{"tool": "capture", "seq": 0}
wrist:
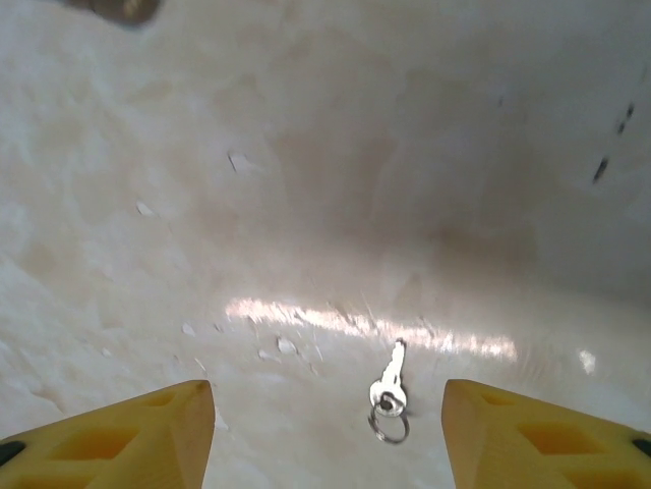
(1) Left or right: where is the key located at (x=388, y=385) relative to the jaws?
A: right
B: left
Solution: A: right
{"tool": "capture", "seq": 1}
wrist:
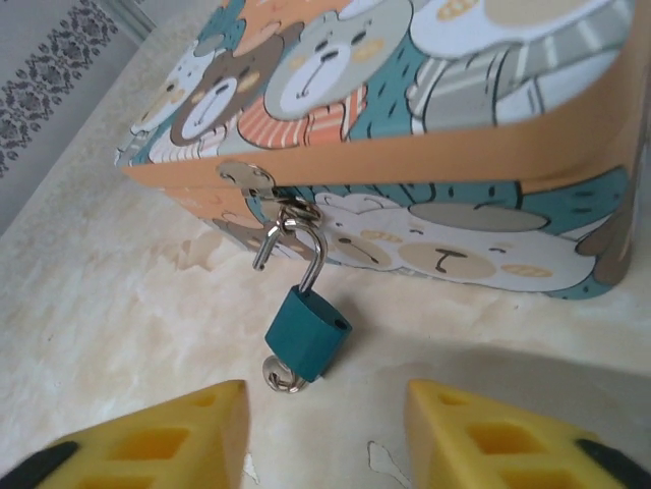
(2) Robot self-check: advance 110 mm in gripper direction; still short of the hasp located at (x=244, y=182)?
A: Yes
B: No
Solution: B: No
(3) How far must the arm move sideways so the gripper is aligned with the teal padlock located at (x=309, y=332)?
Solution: Left: 6 mm.
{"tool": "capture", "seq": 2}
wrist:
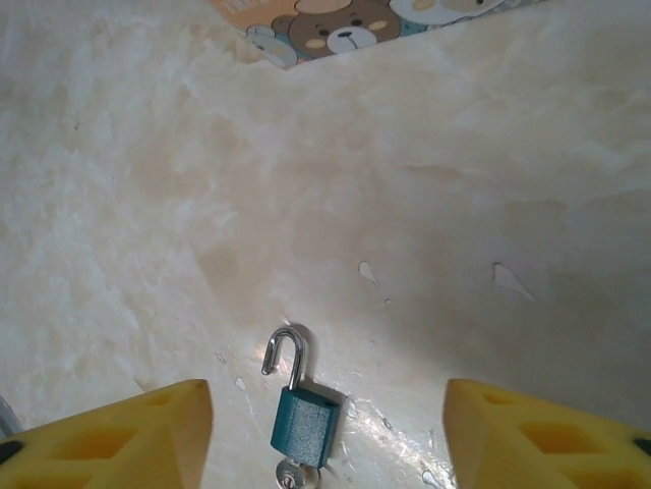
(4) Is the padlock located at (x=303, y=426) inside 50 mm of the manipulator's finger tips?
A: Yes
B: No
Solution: B: No
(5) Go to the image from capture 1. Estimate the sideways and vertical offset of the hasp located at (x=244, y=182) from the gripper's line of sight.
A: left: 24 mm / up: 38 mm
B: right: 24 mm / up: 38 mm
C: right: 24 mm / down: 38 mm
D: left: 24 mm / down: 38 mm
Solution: A: left: 24 mm / up: 38 mm
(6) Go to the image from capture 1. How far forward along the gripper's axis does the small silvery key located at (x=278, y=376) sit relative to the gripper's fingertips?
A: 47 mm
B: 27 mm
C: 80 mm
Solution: A: 47 mm
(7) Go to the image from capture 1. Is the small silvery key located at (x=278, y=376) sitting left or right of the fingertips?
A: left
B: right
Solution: A: left
